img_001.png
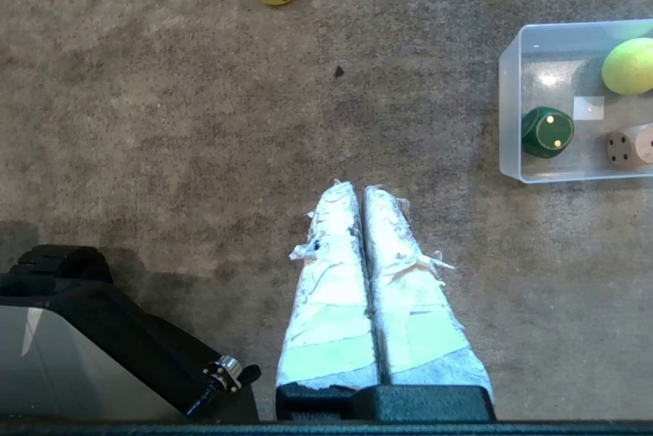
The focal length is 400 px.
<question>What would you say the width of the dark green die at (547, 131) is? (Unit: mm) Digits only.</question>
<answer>61</answer>
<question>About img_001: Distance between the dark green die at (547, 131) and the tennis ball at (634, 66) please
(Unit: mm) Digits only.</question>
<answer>126</answer>
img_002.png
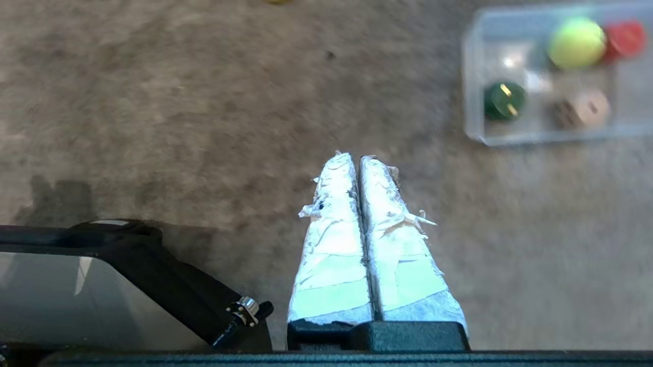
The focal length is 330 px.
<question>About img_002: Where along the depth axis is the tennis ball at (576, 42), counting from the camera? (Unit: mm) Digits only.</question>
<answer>467</answer>
